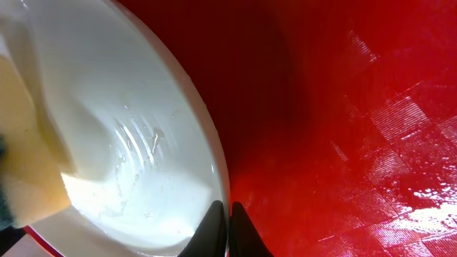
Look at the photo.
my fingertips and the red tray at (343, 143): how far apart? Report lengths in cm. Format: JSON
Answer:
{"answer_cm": 5.2}
